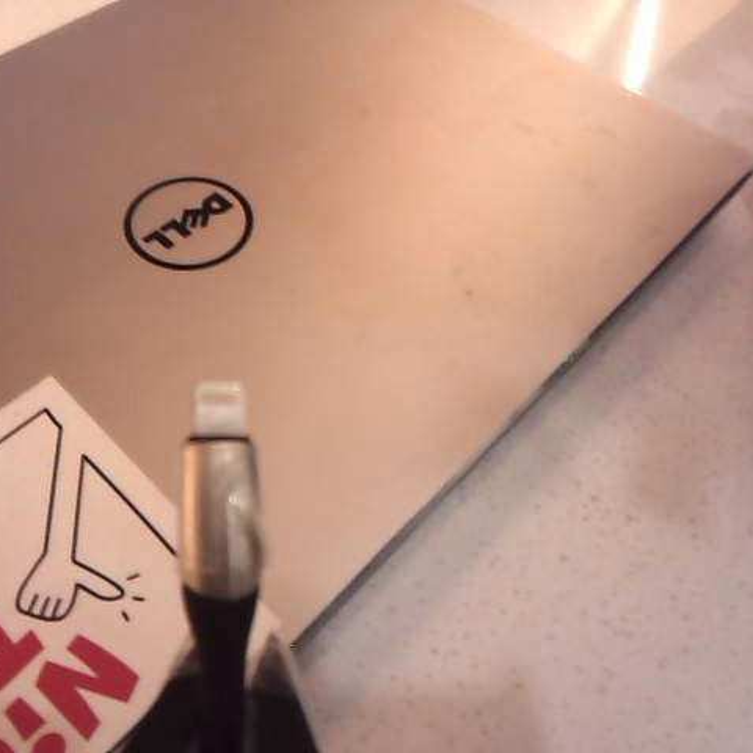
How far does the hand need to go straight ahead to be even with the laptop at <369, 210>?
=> 162 millimeters along the approach axis.
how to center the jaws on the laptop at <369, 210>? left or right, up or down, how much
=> The move is 29 millimeters right and 15 millimeters up.
